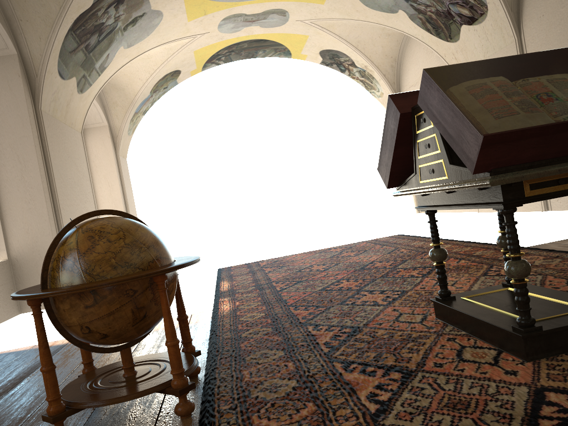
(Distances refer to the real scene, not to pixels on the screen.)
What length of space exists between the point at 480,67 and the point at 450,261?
4.34 meters

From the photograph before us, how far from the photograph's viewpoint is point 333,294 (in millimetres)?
6248

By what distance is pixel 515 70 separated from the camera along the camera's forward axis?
319cm

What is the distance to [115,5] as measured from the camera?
1139 centimetres

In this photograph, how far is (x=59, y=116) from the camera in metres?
11.7

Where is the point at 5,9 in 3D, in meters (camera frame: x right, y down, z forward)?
(-5.46, -4.19, 9.64)

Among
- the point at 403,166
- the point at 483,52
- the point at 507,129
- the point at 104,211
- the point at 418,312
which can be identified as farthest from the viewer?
the point at 483,52

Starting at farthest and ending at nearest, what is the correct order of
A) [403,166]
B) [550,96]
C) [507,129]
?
[403,166] > [550,96] > [507,129]

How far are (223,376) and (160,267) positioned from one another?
110cm

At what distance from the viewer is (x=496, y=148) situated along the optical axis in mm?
2760

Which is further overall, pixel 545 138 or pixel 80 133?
pixel 80 133

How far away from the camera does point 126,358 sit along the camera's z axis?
11.5ft

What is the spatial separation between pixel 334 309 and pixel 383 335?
132 cm

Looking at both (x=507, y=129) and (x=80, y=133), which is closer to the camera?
(x=507, y=129)

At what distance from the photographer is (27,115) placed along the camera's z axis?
10.1 metres

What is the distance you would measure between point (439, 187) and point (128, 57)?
13032 mm

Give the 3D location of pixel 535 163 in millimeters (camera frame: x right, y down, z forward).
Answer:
(1479, -350, 2891)

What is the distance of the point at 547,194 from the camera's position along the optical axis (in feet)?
9.87

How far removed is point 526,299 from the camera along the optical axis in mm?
3070

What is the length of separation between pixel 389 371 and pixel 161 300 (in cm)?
159

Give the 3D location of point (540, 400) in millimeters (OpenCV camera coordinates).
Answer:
(1315, 912, 2521)

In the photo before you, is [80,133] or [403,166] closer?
[403,166]

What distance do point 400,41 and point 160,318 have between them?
56.2 ft
